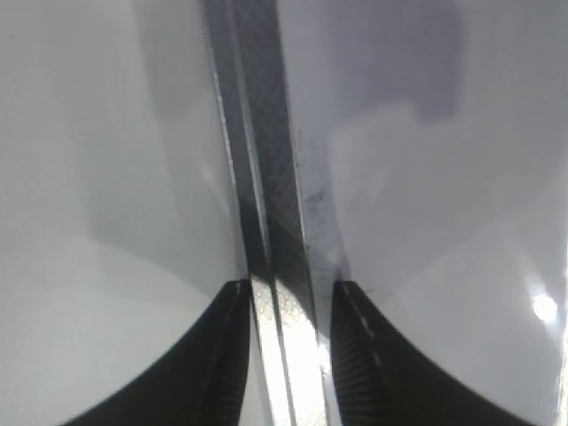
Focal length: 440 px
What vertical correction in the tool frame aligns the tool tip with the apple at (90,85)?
Not in the image.
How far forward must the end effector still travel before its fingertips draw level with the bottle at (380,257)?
Not found.
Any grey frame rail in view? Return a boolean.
True
